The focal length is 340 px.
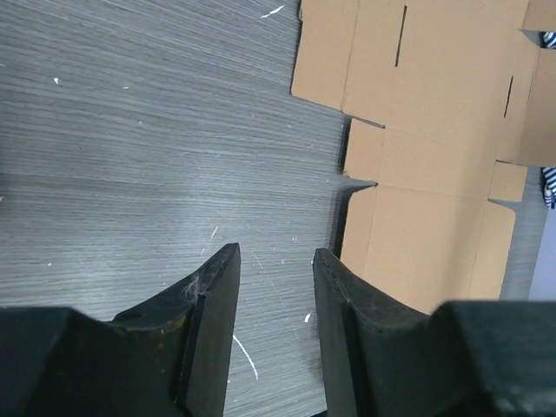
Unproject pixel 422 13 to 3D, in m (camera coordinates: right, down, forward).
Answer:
(0.151, -0.206, 0.352)

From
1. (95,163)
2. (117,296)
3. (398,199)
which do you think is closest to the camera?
(95,163)

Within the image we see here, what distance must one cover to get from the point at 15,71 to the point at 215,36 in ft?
0.40

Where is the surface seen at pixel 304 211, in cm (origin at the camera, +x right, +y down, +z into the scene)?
(2.4, 0.1, 30.7)

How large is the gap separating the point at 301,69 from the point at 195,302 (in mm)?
244

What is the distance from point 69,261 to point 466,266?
0.50m

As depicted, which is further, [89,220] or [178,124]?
[178,124]

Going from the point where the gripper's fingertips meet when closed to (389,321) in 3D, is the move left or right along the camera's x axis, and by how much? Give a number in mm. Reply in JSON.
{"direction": "right", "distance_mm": 25}

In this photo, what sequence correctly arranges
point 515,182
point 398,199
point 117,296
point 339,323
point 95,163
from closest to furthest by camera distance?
1. point 339,323
2. point 95,163
3. point 117,296
4. point 398,199
5. point 515,182

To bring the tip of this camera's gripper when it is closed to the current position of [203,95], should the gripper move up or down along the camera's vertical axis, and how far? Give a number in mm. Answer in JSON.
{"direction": "up", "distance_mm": 97}

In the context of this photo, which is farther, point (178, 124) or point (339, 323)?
point (178, 124)

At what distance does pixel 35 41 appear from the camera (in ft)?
0.60

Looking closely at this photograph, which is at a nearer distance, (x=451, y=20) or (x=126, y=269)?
(x=126, y=269)

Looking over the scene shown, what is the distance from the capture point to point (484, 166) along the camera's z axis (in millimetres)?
479

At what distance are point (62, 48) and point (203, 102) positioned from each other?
0.09 metres

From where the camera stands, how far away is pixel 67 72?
192 mm

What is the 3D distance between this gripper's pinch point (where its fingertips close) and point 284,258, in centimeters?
15.7

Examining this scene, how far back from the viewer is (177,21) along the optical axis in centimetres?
22.0

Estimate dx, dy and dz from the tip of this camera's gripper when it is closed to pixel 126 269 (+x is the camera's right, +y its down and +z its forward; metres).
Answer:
(-0.100, 0.023, 0.079)

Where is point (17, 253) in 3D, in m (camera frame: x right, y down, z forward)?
(-0.150, 0.025, 0.193)

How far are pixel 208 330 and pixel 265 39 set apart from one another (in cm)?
23.7

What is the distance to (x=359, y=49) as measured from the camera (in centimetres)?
31.2

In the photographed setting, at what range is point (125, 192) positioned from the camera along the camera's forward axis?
221 millimetres

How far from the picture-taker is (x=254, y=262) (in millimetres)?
286

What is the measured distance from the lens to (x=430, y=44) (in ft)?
1.21

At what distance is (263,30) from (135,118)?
0.387 ft

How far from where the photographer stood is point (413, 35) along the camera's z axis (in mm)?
349
